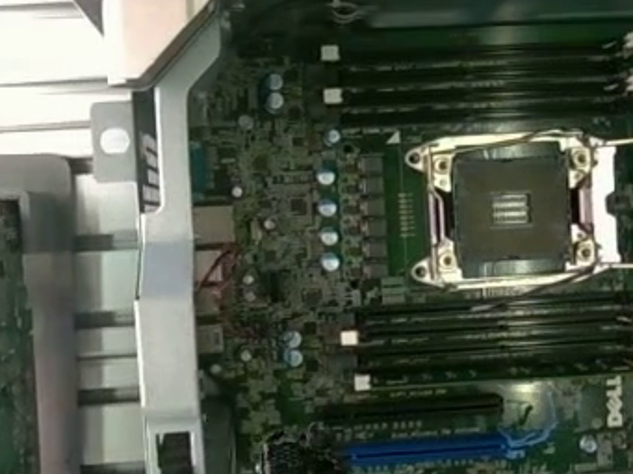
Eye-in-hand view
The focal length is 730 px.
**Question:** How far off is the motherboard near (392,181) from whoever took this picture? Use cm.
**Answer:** 36.4 centimetres

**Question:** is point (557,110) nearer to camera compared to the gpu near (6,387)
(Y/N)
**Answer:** N

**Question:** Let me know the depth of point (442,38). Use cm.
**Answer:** 36.1 centimetres

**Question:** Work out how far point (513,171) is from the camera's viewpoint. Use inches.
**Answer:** 14.5 inches

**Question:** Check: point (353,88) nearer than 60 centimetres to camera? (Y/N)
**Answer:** Y

